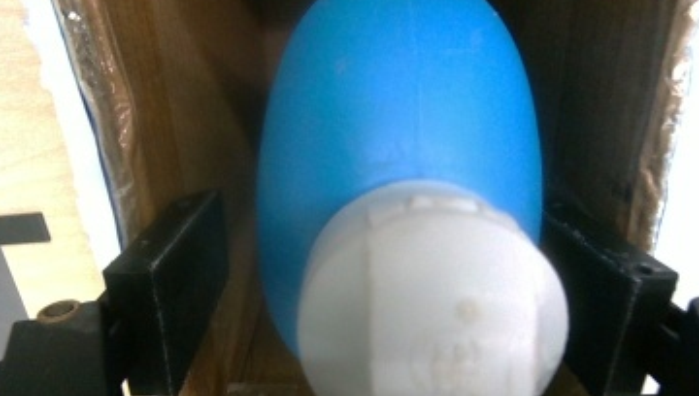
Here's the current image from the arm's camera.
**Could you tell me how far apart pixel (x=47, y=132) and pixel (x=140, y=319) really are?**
228 mm

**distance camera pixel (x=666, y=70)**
74 mm

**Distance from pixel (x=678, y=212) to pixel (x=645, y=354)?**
230 mm

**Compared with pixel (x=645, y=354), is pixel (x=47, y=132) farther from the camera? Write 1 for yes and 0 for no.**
1

